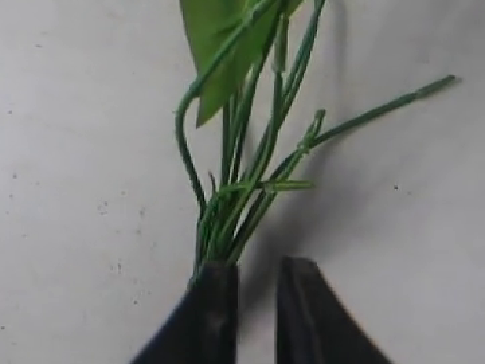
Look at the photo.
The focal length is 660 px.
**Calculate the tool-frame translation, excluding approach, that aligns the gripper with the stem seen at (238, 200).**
0.7 centimetres to the left, then 4.8 centimetres down

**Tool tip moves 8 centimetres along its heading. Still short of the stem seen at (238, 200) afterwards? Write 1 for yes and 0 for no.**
1

